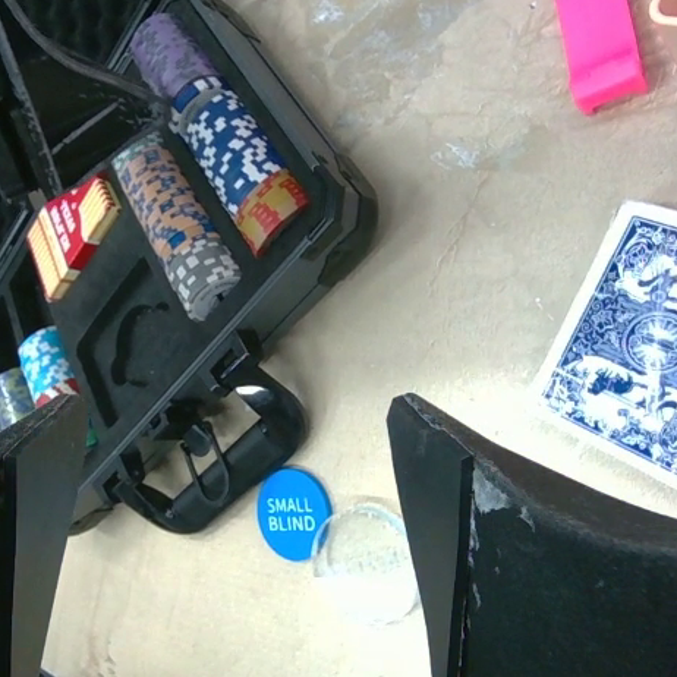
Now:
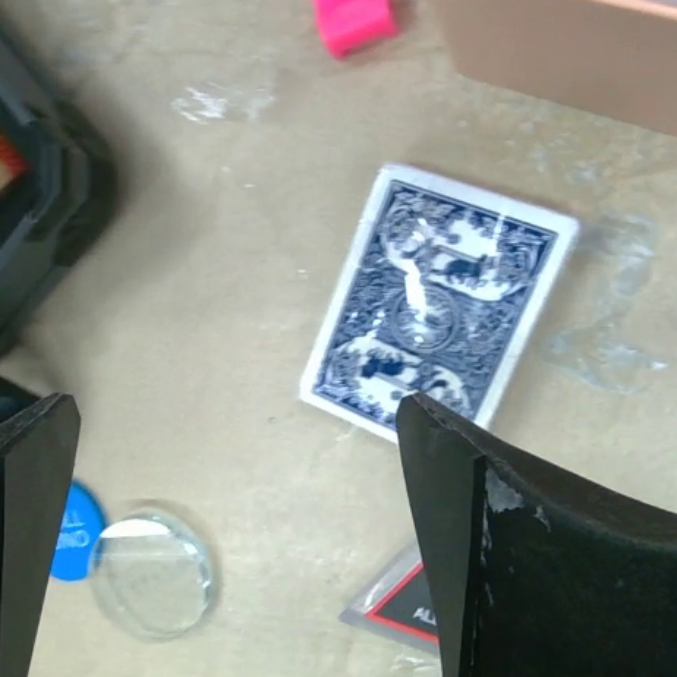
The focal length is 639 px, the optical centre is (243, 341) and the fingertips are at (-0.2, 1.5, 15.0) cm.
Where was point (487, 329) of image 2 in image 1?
out of view
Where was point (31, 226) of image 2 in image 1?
[307, 246]
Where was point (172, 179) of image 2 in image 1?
[423, 219]
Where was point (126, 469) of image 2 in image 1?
[355, 467]
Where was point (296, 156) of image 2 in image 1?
[541, 198]
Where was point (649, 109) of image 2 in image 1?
out of view
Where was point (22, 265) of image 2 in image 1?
[295, 280]
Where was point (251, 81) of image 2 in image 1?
[503, 136]
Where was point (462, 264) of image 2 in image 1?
out of view
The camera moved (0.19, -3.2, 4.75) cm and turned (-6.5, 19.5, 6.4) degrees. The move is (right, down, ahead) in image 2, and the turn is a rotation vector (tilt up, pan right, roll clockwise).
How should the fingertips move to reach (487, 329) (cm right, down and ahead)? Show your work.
Same point in image 1: out of view, so can't triangulate
Estimated depth ≈ 20.6 cm
Right of the camera = (x − centre x) × depth ÷ focal length = (487 − 243) × 20.6 ÷ 639 = 7.9 cm
Down from the camera = (y − centre y) × depth ÷ focal length = (329 − 341) × 20.6 ÷ 639 = -0.4 cm
From the fingertips = (right, down, depth) − fingertips = (7.9, -0.4, 20.6) − (-0.2, 1.5, 15.0) = (8.1, -1.9, 5.6) cm
Between the fingers? no
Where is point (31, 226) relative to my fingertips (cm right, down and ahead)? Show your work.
Same point in image 1: (307, 246)
Lens distortion: small
With the camera's turn undone = (307, 246) rotated by (6.5, -19.5, -6.4) degrees = (69, 172)
Disparity in y = 172 − 226 = -54 px
Pixels from centre = 172 − 341 = -169 px
Depth = (focal length × move down − pixels from centre × move ahead) ÷ disparity = (639 × (-3.2) − (-169) × 4.75) ÷ (-54) = (-2044.8 − (-802.75)) ÷ (-54) = -1242.05 ÷ (-54) = 23.0 cm
Right of the camera = (x − centre x) × depth ÷ focal length = (31 − 243) × 23.0 ÷ 639 = -7.6 cm
Down from the camera = (y − centre y) × depth ÷ focal length = (226 − 341) × 23.0 ÷ 639 = -4.1 cm
From the fingertips = (right, down, depth) − fingertips = (-7.6, -4.1, 23.0) − (-0.2, 1.5, 15.0) = (-7.4, -5.6, 8.0) cm
Between the fingers? no
